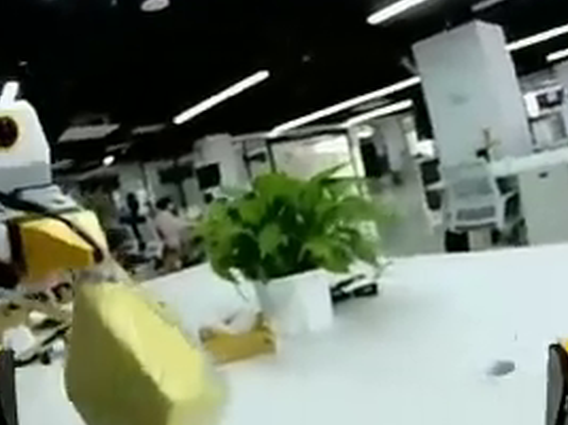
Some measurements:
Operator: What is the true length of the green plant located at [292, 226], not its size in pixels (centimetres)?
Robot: Maybe 35.6 cm.
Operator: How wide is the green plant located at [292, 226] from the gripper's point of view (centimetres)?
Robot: Approximately 18.1 cm.
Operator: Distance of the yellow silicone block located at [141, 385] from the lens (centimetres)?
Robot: That's 16.1 cm.
